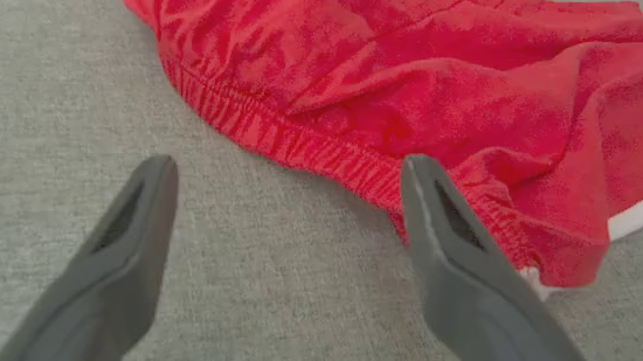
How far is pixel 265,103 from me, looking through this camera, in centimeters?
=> 19.3 cm.
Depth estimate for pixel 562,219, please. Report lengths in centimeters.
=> 18.7 cm.
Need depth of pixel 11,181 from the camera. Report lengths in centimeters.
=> 17.5 cm.
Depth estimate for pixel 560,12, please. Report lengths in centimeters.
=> 31.1 cm.
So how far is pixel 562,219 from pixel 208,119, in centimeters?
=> 12.2 cm.
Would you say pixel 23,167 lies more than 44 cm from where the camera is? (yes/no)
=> No.
